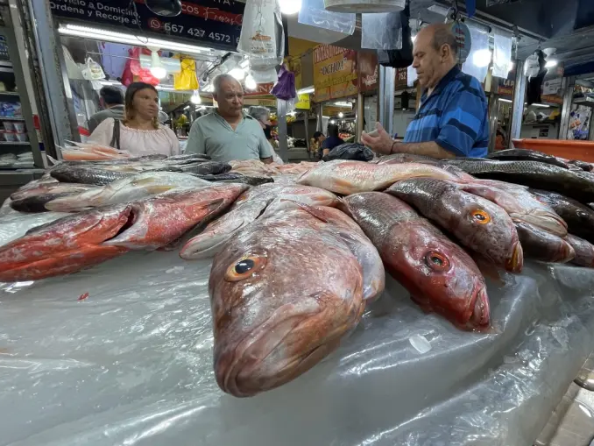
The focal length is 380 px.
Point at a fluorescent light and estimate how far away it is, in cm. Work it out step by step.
Position in the image: (131, 39)
Edges: (58, 29), (214, 52)
Span in the image = √((214 - 58)² + (52 - 29)²) = 158 px
Real span ≈ 123.6 cm
Distance = focal length × real span / span in the image = 380 × 123.6 / 158 = 297.3 cm
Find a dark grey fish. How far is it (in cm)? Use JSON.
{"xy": [538, 177], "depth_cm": 113.2}
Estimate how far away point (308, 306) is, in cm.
61.0
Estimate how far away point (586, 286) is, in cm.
93.0
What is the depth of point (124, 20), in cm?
288.7
